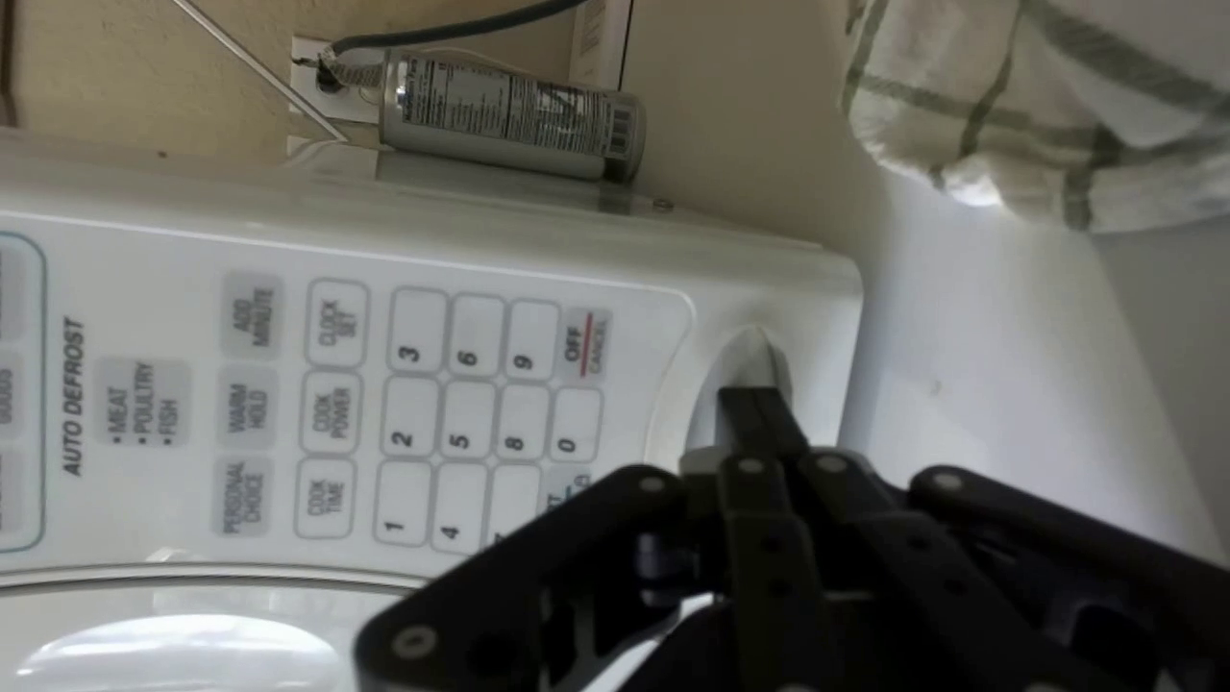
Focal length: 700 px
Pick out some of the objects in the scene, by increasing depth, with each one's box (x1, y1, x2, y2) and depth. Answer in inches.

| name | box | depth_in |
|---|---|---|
| white checkered cloth | [842, 0, 1230, 232] | 4.5 |
| white microwave | [0, 130, 862, 690] | 5.7 |
| silver spray can | [380, 49, 646, 183] | 17.1 |
| white electrical outlet | [290, 37, 384, 124] | 27.4 |

